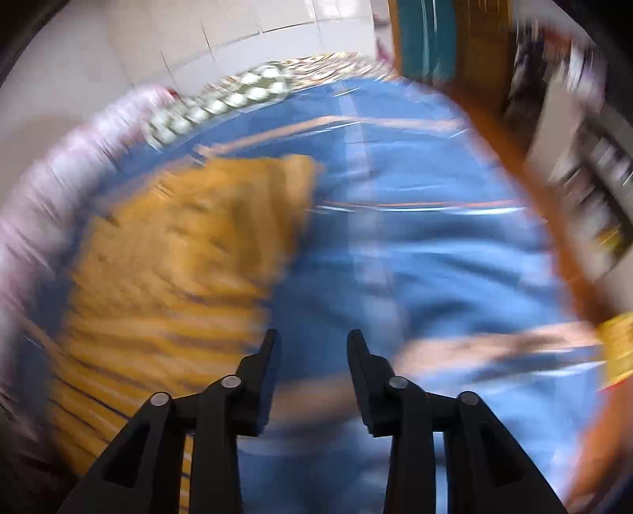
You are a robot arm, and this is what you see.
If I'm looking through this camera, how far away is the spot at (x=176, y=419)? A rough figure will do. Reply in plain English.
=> Roughly 6 cm.
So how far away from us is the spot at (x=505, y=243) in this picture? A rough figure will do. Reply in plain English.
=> I'd say 20 cm.
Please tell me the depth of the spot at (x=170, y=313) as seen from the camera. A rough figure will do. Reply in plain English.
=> 21 cm or so.
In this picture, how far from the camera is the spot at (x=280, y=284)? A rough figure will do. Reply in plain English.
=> Roughly 22 cm from the viewpoint.
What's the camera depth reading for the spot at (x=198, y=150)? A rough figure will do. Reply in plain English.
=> Around 41 cm.
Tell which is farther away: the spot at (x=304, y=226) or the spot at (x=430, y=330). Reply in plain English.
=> The spot at (x=304, y=226) is the farther one.
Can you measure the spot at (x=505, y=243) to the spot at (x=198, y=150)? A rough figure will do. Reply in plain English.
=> It comes to 54 cm.
